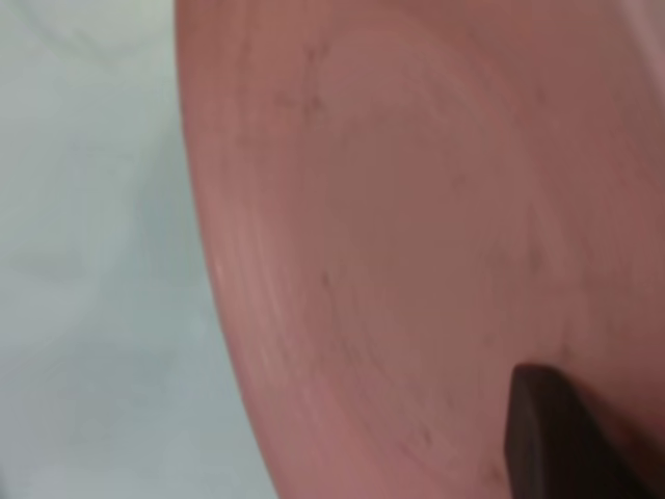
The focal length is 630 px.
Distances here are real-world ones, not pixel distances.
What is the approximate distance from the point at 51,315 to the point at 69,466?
77mm

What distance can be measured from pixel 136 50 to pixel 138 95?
0.035 metres

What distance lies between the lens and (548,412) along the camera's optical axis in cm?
10.4

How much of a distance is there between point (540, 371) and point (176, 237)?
0.797ft

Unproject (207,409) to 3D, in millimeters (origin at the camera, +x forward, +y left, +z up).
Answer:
(287, 54, -70)

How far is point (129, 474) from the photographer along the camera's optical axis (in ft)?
0.924

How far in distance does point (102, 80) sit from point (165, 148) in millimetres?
73

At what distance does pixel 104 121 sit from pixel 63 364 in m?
0.146

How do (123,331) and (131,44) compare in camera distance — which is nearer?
(123,331)

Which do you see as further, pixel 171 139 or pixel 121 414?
pixel 171 139

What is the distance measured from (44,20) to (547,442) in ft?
1.423

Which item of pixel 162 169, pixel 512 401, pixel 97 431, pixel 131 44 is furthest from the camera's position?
pixel 131 44

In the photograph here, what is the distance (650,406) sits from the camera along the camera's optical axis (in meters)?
0.102

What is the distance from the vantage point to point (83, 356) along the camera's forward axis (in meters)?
0.311

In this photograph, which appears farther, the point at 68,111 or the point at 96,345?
the point at 68,111

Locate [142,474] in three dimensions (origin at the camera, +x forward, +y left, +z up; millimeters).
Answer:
(281, 81, -97)

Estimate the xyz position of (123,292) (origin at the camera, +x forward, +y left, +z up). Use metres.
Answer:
(0.321, 0.103, -0.019)

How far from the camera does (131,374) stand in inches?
11.87

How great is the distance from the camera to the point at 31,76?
1.319 feet

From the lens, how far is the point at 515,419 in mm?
121

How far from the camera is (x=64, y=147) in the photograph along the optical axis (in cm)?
37.1

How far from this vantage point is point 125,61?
15.35 inches

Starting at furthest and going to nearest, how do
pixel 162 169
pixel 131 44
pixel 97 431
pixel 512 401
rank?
pixel 131 44 → pixel 162 169 → pixel 97 431 → pixel 512 401
